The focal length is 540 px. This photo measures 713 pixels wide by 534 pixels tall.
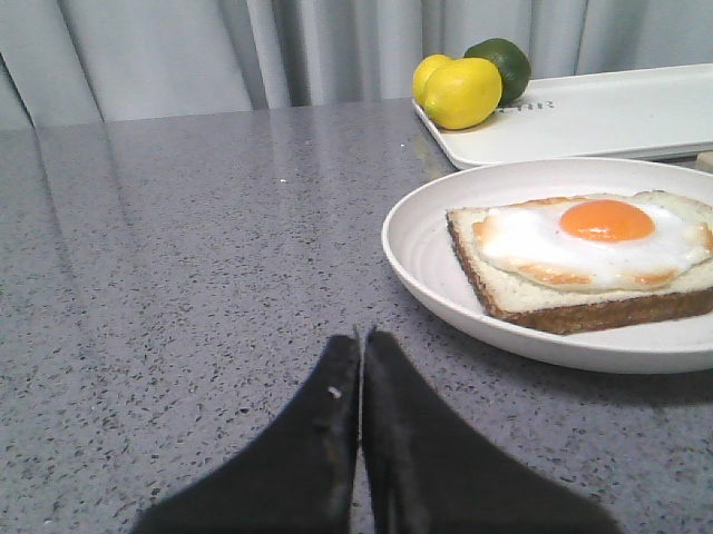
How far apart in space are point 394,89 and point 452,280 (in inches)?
17.97

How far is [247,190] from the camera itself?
43.2cm

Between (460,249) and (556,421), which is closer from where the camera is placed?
(556,421)

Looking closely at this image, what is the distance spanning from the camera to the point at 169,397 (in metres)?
0.221

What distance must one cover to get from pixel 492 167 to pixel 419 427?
0.960ft

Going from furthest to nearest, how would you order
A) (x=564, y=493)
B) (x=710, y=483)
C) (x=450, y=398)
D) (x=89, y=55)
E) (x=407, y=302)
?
(x=89, y=55)
(x=407, y=302)
(x=450, y=398)
(x=710, y=483)
(x=564, y=493)

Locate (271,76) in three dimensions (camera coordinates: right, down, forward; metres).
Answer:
(-0.104, -0.201, 0.663)

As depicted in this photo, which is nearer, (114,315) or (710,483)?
(710,483)

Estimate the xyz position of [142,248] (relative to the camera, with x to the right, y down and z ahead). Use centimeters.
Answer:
(-13.9, 0.4, 35.4)

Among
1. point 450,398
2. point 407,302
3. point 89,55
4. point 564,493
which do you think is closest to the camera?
point 564,493

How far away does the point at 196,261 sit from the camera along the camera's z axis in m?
0.328

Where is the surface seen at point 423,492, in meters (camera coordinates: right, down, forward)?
(0.007, 0.028, 0.061)

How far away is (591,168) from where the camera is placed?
34.4 cm

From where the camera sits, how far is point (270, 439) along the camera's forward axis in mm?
76

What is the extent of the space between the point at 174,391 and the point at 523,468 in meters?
0.187

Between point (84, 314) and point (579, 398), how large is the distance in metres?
0.240

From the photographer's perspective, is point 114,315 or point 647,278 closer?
point 647,278

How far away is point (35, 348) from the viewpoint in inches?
10.32

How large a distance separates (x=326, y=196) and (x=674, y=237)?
0.229 m

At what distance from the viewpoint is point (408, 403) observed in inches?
3.39

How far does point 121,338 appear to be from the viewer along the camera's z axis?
26.3 centimetres

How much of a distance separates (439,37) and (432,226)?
0.449 metres

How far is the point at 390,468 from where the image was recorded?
3.01 inches
